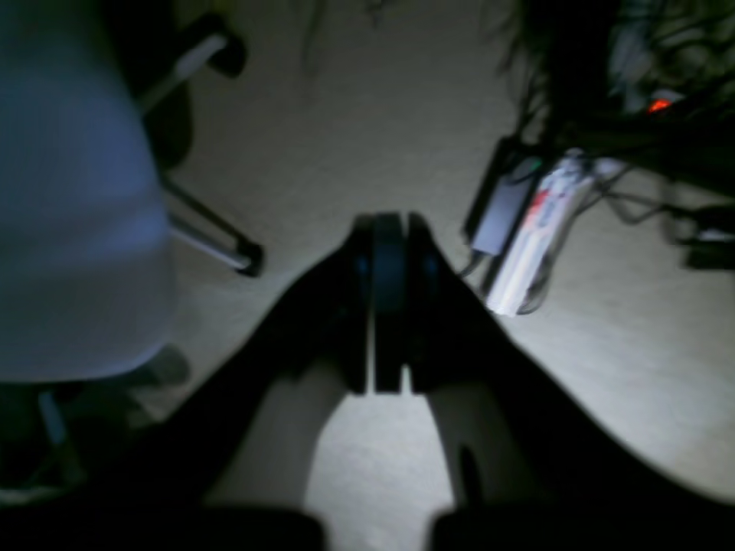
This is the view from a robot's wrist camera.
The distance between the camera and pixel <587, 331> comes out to 0.927 m.
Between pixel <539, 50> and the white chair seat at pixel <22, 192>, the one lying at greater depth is pixel <539, 50>.
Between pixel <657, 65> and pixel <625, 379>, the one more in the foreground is pixel <657, 65>.
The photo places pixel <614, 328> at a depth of 0.913 m.
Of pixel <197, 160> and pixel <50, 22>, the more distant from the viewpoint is pixel <197, 160>.
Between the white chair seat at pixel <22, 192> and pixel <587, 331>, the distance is 1.001 m.
